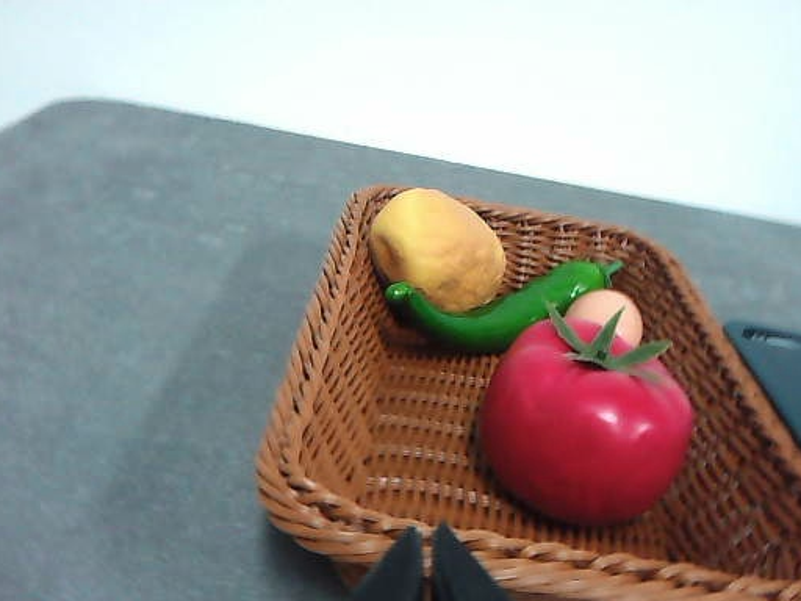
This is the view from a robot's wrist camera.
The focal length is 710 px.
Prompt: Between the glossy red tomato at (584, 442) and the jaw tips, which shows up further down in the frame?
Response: the jaw tips

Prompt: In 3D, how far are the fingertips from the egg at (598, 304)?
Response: 28.3 cm

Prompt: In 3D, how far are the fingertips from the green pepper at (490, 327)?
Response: 25.8 cm

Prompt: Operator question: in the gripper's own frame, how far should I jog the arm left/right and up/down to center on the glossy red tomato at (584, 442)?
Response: right by 5.4 cm, then down by 3.8 cm

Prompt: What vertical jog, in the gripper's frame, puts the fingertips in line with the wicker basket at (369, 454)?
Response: down by 6.7 cm

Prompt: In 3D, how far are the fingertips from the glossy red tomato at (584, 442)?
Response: 13.8 cm

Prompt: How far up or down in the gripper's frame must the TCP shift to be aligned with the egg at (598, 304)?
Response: down by 2.6 cm

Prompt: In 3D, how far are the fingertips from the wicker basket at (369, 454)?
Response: 18.3 cm

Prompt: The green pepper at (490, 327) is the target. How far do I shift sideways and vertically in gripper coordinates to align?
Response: right by 3.2 cm, then down by 3.6 cm

